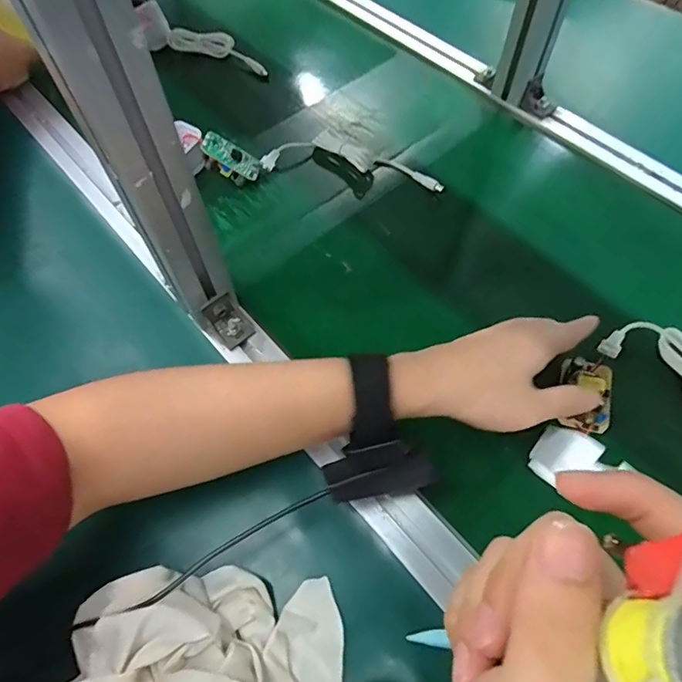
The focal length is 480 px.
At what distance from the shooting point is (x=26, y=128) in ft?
1.809

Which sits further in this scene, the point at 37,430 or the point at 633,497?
the point at 37,430

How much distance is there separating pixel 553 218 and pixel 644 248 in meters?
0.119

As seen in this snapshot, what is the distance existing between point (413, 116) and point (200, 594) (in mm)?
539

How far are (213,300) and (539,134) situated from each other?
0.443 metres

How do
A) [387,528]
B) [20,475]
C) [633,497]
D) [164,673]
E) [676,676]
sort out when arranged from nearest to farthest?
[676,676], [633,497], [20,475], [164,673], [387,528]

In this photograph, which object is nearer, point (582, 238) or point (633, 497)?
point (633, 497)

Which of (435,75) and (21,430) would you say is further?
(435,75)

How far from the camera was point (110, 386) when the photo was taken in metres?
0.290

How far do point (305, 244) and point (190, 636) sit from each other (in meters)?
0.334

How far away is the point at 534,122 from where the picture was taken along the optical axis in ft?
1.869

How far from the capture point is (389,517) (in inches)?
13.61

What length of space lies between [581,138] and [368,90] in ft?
0.839

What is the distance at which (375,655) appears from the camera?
0.302 metres

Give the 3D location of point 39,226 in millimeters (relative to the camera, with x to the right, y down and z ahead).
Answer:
(-311, -118, 493)

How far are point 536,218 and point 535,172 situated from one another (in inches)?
2.22

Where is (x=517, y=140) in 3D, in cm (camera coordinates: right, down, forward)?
(21.5, -24.5, 58.4)

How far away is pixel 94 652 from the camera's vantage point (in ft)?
0.913

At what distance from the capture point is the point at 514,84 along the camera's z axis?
0.543 metres

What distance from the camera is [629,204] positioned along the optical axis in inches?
23.27

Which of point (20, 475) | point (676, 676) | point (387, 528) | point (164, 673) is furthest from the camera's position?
point (387, 528)

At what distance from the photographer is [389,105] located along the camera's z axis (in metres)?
0.577

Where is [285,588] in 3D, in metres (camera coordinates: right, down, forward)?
(-0.038, 0.168, 0.326)
